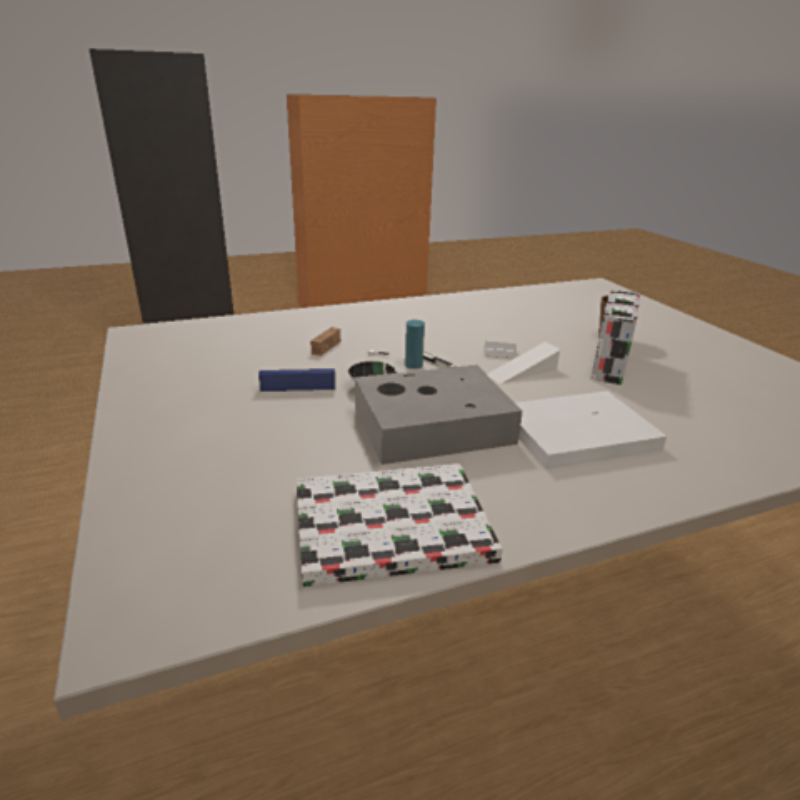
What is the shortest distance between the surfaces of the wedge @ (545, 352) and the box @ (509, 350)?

33 mm

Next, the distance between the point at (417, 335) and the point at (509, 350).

206 mm

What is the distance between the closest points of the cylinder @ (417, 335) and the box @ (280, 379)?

153 mm

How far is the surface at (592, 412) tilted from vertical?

90°

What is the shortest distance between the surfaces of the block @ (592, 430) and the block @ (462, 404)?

8 mm

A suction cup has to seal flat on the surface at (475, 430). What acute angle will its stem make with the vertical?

90°

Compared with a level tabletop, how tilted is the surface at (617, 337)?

90°

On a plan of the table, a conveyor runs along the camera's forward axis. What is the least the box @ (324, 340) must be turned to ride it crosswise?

67°

